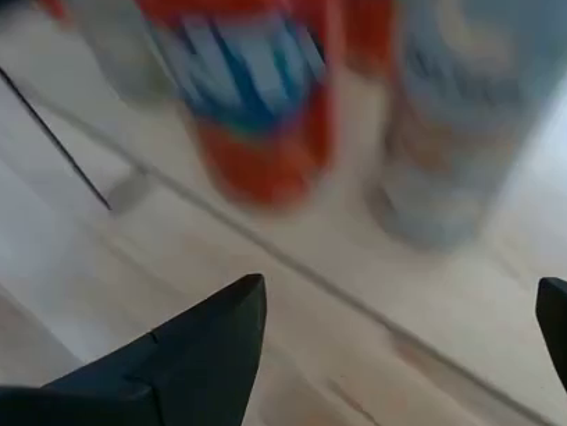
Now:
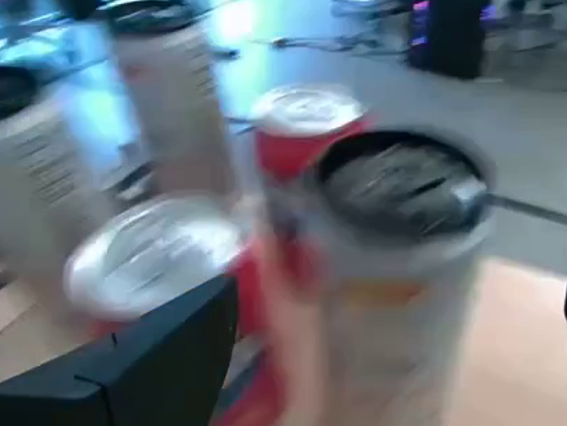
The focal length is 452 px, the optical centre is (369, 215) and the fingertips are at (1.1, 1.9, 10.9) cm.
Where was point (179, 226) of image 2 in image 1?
out of view
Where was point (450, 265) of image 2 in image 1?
out of view
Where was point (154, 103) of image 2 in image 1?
out of view
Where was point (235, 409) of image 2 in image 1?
[270, 143]
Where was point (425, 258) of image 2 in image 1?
out of view
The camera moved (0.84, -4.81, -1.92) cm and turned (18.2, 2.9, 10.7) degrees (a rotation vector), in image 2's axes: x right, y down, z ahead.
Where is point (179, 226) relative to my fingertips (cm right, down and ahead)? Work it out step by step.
Match in image 1: out of view, so can't triangulate
Depth by eye ≈ 16.3 cm
Right of the camera = (x - centre x) × depth / focal length = (179 - 369) × 16.3 / 452 = -6.9 cm
Down from the camera = (y - centre y) × depth / focal length = (226 - 215) × 16.3 / 452 = 0.4 cm
From the fingertips = (right, down, depth) - fingertips = (-6.9, 0.4, 16.3) - (1.1, 1.9, 10.9) = (-8.0, -1.5, 5.4) cm
Between the fingers? no
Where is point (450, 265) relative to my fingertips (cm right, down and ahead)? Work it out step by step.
Match in image 1: out of view, so can't triangulate
Depth by eye ≈ 11.4 cm
Right of the camera = (x - centre x) × depth / focal length = (450 - 369) × 11.4 / 452 = 2.0 cm
Down from the camera = (y - centre y) × depth / focal length = (265 - 215) × 11.4 / 452 = 1.3 cm
From the fingertips = (right, down, depth) - fingertips = (2.0, 1.3, 11.4) - (1.1, 1.9, 10.9) = (0.9, -0.6, 0.5) cm
Between the fingers? maybe
